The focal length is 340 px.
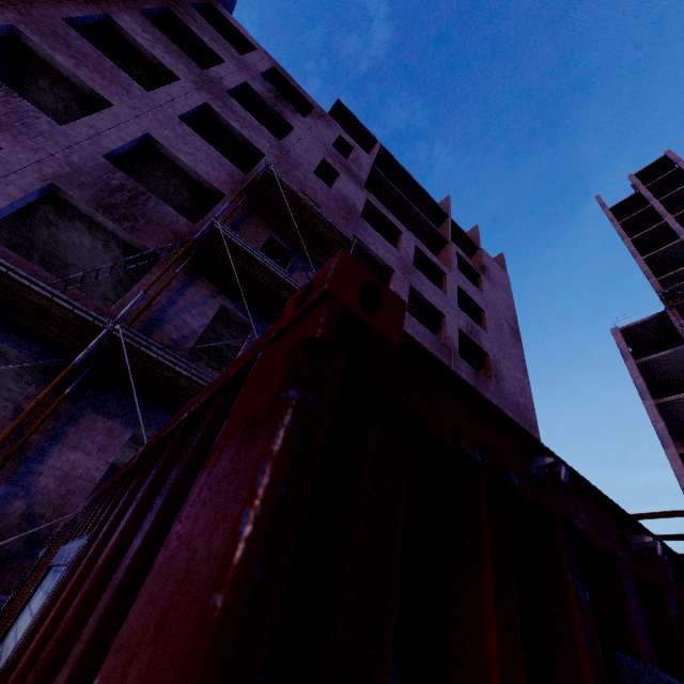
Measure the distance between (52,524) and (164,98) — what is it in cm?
1358

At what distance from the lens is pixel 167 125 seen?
1182 cm

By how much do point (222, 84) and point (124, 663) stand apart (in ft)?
63.8

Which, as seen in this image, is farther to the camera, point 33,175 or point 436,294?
point 436,294

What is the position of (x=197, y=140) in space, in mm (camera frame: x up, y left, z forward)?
(7331, 5270, 12445)

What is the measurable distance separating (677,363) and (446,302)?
74.2 feet

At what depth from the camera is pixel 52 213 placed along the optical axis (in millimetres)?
9805

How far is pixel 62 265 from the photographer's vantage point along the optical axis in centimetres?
1136

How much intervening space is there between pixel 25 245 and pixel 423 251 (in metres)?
18.4

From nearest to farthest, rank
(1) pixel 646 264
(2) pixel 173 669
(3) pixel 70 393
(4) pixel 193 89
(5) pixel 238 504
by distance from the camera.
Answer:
(2) pixel 173 669 < (5) pixel 238 504 < (3) pixel 70 393 < (4) pixel 193 89 < (1) pixel 646 264

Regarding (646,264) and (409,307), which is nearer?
(409,307)

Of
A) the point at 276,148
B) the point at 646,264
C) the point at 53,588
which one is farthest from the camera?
the point at 646,264

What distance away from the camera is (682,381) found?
2861 cm

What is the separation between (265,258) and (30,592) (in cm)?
872

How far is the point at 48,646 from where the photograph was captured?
601 mm

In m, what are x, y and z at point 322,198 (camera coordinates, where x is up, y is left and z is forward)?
(6.80, 0.94, 16.19)

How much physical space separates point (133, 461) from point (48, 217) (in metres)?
12.3

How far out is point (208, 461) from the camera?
0.45 metres

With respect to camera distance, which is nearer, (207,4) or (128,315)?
(128,315)

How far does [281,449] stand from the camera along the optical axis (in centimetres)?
32

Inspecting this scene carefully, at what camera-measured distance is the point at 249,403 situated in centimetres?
46

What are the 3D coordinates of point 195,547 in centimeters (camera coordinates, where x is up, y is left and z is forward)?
(-19, 14, 32)

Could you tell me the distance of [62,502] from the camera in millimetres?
6090
